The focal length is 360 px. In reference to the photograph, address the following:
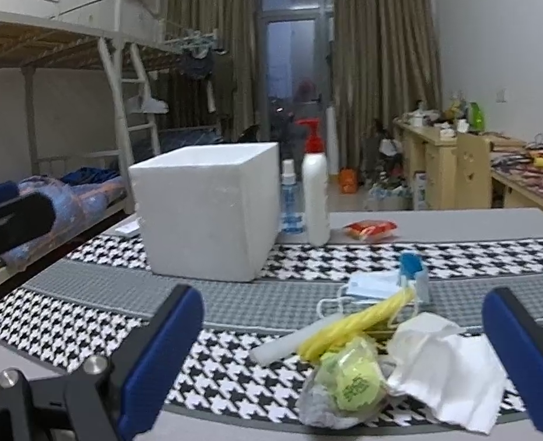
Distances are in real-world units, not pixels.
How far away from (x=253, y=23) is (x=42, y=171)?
279.1 cm

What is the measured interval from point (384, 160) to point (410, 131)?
59.9 cm

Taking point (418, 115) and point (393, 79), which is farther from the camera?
point (393, 79)

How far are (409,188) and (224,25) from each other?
2.823 m

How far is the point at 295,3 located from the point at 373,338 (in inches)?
169.07

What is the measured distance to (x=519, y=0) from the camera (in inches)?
55.99

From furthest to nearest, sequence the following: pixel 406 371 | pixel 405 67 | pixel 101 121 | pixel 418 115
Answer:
1. pixel 405 67
2. pixel 101 121
3. pixel 418 115
4. pixel 406 371

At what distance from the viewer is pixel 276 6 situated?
3.718 meters

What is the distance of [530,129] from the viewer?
62.26 inches

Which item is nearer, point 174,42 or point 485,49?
point 485,49

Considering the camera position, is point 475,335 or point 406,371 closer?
point 406,371

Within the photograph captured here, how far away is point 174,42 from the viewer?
3.205 meters

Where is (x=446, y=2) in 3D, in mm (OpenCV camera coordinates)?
(1685, -2208, 2797)

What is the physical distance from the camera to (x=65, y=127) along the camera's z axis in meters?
2.688

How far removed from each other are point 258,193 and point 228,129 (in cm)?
373.4

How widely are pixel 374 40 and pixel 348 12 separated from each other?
1.458 ft

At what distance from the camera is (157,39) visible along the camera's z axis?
3951 mm

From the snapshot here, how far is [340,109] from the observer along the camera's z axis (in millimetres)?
3763

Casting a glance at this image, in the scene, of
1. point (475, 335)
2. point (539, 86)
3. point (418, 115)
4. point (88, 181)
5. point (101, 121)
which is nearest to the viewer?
point (475, 335)

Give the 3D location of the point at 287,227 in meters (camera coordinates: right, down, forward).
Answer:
(0.028, 0.013, 0.639)

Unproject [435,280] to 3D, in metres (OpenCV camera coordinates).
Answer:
(0.207, 0.081, 0.419)

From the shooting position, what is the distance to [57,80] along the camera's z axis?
2505mm

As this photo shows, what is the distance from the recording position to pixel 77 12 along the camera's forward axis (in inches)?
100.91
